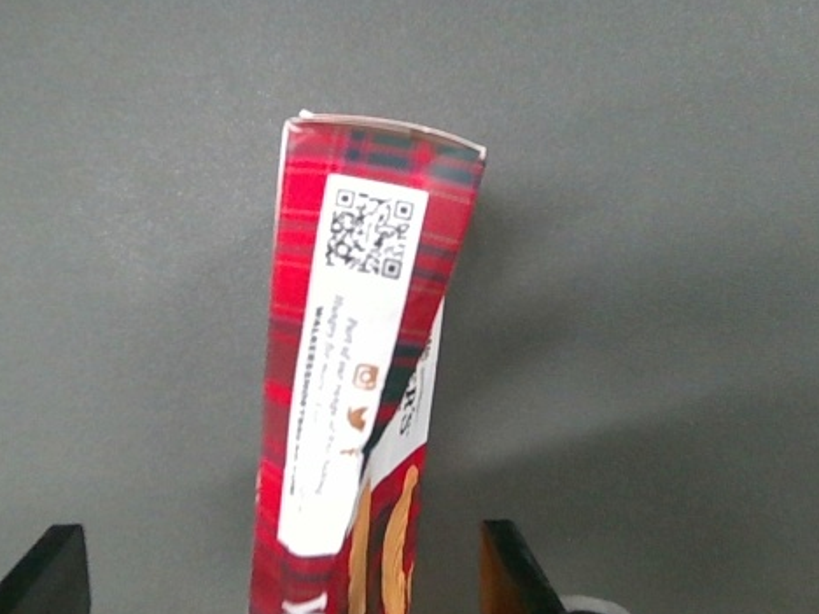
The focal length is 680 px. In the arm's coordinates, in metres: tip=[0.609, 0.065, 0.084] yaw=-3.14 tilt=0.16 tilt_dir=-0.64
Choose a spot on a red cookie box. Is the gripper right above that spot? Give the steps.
Red cookie box: at (359, 441)
Where the gripper would land: (278, 527)
Gap right in the image ≈ 0.022 m
Gap up in the image ≈ 0.029 m
Image right, in the arm's axes = (cos(yaw), sin(yaw)) = (cos(-3.14), sin(-3.14)) = (-1.000, -0.002)
Image up, in the arm's axes = (-sin(yaw), cos(yaw)) = (0.002, -1.000)
Move = gap right · image right + gap up · image up = 0.022 · (-1.000, -0.002) + 0.029 · (0.002, -1.000) = (-0.022, -0.029) m
New position = tip + move = (0.609, 0.065) + (-0.022, -0.029) = (0.587, 0.036) m
Distance to move = √((-0.022)² + (-0.029)²) = 0.036 m
Lined up (within 0.02 m)? 0.036 ≥ 0.02, so no
